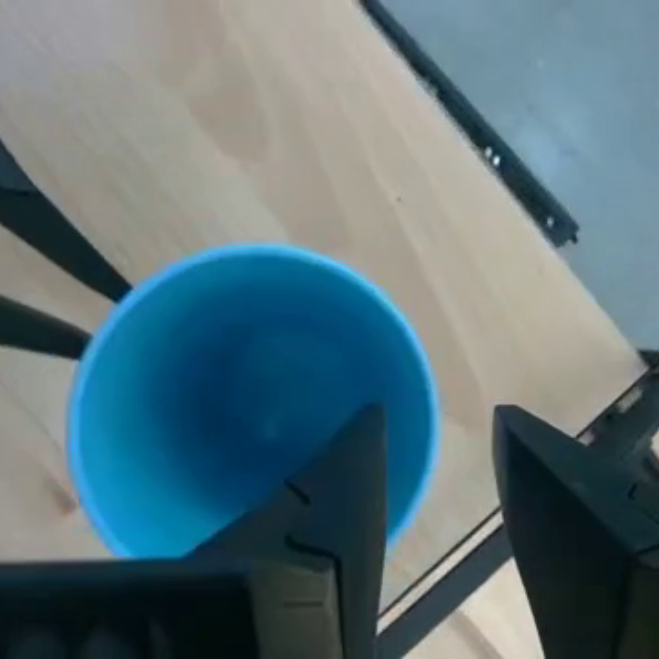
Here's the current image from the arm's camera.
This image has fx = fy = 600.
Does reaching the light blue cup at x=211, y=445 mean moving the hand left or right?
left
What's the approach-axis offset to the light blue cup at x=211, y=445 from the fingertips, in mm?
approximately 67 millimeters
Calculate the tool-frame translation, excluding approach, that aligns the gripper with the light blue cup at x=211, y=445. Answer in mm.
69 millimeters left and 45 millimeters down
